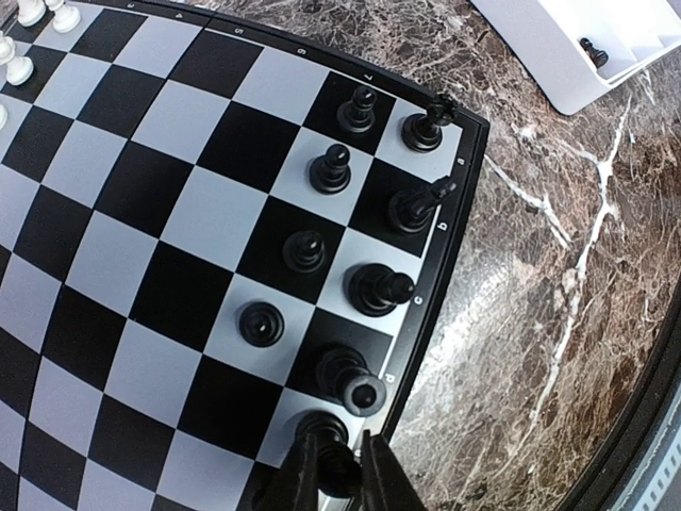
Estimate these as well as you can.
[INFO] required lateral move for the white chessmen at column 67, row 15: Left.
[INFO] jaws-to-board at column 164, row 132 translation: Left: 0.070 meters, then up: 0.080 meters, then forward: 0.076 meters.
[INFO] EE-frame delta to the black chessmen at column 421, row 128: Right: 0.033 meters, then up: 0.078 meters, then forward: 0.084 meters.
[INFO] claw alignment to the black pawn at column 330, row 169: Left: 0.003 meters, then up: 0.064 meters.
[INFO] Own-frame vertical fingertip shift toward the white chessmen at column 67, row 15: Up.
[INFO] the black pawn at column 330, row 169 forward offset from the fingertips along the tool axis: 0.062 meters.
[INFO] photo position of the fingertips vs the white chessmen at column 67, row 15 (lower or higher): Lower.
